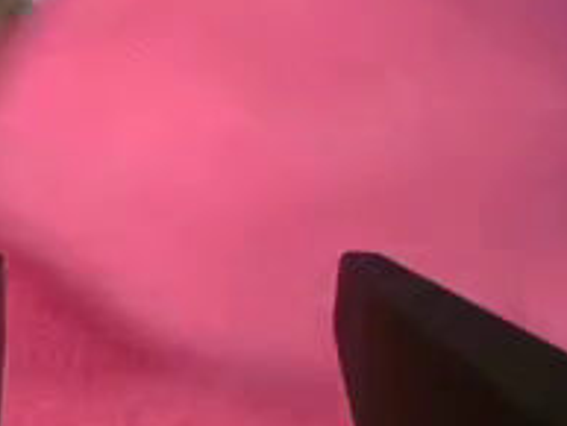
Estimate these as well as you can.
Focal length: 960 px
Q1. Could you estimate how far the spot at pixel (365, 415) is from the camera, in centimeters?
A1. Close to 10.3cm.

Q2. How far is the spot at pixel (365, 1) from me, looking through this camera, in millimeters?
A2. 200mm.

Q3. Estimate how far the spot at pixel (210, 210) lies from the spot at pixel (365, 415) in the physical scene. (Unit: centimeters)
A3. Estimated: 7.7cm.

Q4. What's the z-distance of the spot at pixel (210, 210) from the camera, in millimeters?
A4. 174mm.

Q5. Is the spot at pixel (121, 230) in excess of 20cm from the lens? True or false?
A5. false

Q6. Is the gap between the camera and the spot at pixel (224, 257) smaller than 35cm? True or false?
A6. true

